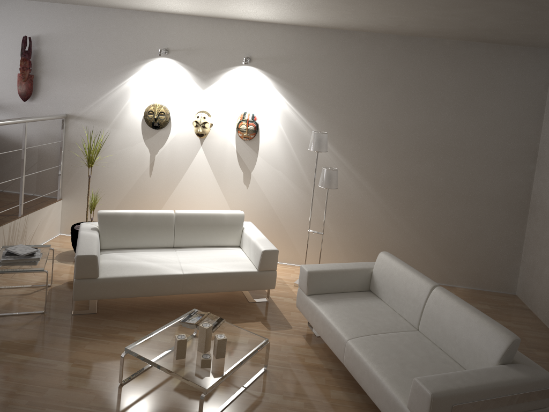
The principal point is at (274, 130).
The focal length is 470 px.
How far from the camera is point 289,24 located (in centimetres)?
535

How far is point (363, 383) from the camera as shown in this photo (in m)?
3.05

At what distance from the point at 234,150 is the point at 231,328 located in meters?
2.37

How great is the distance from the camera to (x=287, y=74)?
540 centimetres

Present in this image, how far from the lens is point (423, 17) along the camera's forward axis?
4.02 metres

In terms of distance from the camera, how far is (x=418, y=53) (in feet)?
17.3

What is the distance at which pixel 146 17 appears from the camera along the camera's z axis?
5488mm

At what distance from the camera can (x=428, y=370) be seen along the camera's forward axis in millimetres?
2983

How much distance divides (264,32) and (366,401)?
3760 mm

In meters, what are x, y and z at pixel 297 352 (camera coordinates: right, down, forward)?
(0.19, 1.77, 3.76)

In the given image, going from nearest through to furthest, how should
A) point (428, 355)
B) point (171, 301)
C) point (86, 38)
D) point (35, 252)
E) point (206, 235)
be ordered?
point (428, 355) → point (35, 252) → point (171, 301) → point (206, 235) → point (86, 38)

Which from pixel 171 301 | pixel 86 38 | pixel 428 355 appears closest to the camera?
pixel 428 355

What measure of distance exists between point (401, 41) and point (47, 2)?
164 inches

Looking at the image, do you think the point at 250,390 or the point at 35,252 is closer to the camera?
the point at 250,390

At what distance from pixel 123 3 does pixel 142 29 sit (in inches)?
20.4

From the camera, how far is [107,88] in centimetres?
560

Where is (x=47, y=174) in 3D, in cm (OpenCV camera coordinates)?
(-278, 54, 576)

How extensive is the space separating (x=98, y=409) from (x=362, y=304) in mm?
2056

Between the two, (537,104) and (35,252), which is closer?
(35,252)

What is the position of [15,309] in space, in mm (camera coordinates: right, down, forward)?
(-2193, 1509, 3972)

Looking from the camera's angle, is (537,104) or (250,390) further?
(537,104)

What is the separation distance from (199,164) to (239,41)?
152cm

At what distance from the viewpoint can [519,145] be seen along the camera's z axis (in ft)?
17.2
